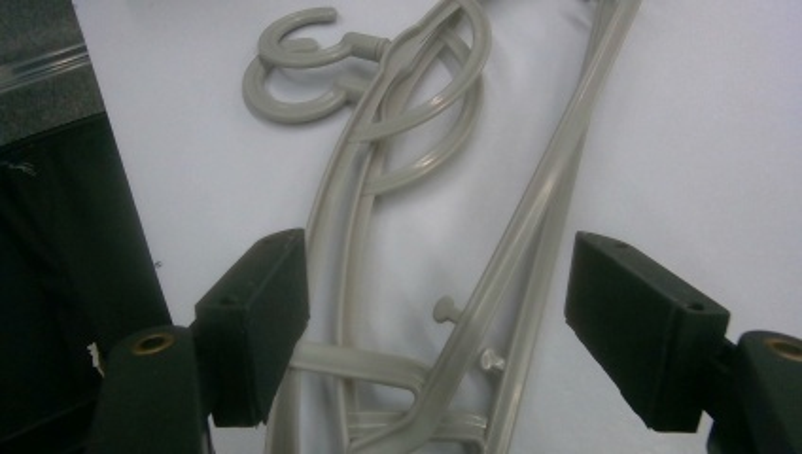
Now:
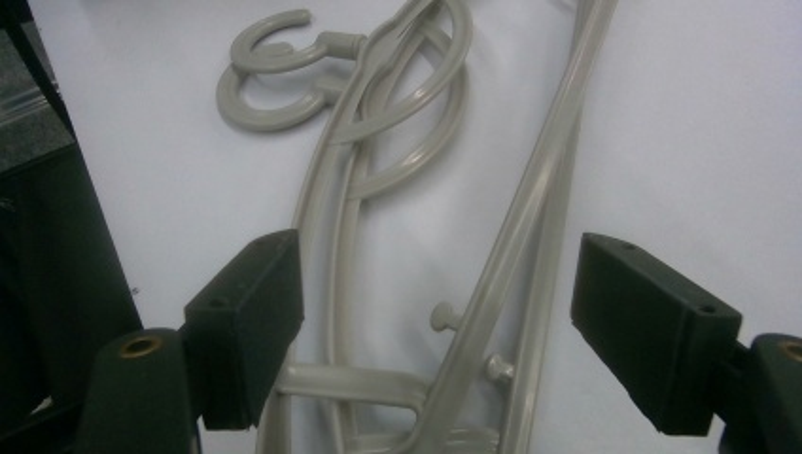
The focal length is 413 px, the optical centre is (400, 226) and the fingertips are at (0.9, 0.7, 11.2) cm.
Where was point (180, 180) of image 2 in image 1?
[204, 163]
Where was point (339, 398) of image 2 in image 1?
[344, 376]
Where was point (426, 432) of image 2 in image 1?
[422, 413]
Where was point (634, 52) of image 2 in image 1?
[643, 72]
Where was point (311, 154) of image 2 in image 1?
[331, 149]
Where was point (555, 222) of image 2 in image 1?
[554, 227]
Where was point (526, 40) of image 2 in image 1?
[541, 55]
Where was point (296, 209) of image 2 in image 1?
[314, 200]
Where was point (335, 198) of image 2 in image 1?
[351, 193]
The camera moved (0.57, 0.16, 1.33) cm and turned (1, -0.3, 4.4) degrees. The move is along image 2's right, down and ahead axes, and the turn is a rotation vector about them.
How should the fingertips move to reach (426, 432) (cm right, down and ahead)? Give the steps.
In image 1: (422, 413)
Lens distortion: small
With the camera's turn undone = (422, 413) rotated by (-1, 0.3, -4.4) degrees = (439, 419)
Parallax in x = 439 − 426 = 13 px
Pixels from centre = 439 − 400 = 39 px
Depth = (focal length × move right − pixels from centre × move ahead) ÷ parallax = (413 × 0.57 − 39 × 1.33) ÷ 13 = (235.41 − 51.87) ÷ 13 = 183.54 ÷ 13 = 14.1 cm
Right of the camera = (x − centre x) × depth ÷ focal length = (426 − 400) × 14.1 ÷ 413 = 0.9 cm
Down from the camera = (y − centre y) × depth ÷ focal length = (432 − 226) × 14.1 ÷ 413 = 7.0 cm
Offset = (right, down, depth) − fingertips = (0.9, 7.0, 14.1) − (0.9, 0.7, 11.2) = (0.0, 6.3, 2.9) cm
Is that point where the fingertips would close? no
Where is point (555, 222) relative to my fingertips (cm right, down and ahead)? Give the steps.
In image 1: (554, 227)
Lens distortion: small
With the camera's turn undone = (554, 227) rotated by (-1, 0.3, -4.4) degrees = (556, 222)
Parallax in x = 556 − 555 = 1 px, too small to triangulate
Estimated depth ≈ 18.2 cm
Right of the camera = (x − centre x) × depth ÷ focal length = (555 − 400) × 18.2 ÷ 413 = 6.8 cm
Down from the camera = (y − centre y) × depth ÷ focal length = (222 − 226) × 18.2 ÷ 413 = -0.2 cm
Offset = (right, down, depth) − fingertips = (6.8, -0.2, 18.2) − (0.9, 0.7, 11.2) = (5.9, -0.9, 7.0) cm
Is that point where the fingertips would close? no
